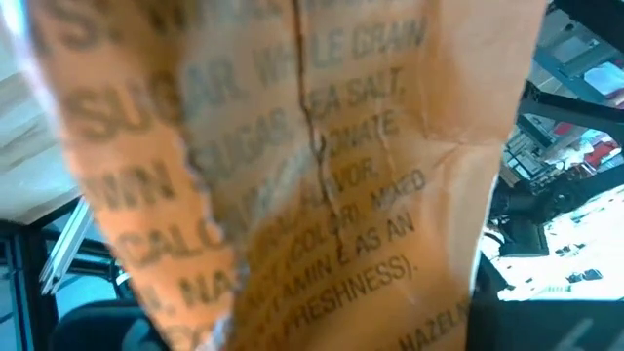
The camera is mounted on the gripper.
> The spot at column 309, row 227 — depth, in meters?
That's 0.063 meters.
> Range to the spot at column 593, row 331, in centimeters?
3.6 centimeters from the camera.
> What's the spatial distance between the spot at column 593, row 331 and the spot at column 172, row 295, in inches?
Straight line: 2.2 inches.
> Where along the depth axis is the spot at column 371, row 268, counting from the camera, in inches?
Depth: 2.5 inches.
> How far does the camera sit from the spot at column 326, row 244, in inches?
I'd say 2.5 inches.
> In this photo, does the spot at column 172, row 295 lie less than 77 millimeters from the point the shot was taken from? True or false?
true
